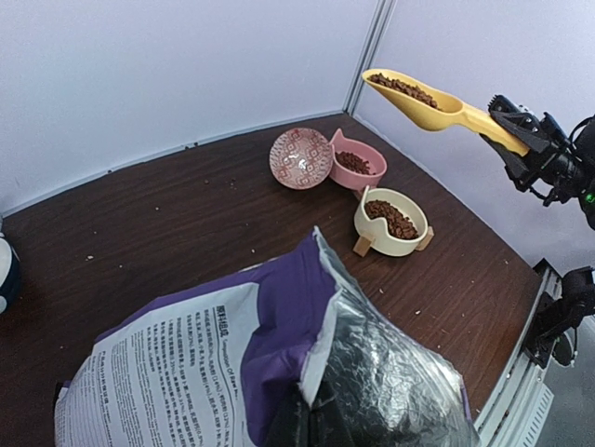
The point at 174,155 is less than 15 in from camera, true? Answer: no
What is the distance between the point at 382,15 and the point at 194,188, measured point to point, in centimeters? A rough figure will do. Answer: 67 cm or so.
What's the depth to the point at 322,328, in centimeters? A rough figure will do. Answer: Its depth is about 10 cm.
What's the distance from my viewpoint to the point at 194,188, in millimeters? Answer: It's 526 mm away.
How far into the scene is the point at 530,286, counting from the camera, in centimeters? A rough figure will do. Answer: Around 57 cm.
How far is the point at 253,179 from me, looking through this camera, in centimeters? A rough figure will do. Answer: 58 cm from the camera.
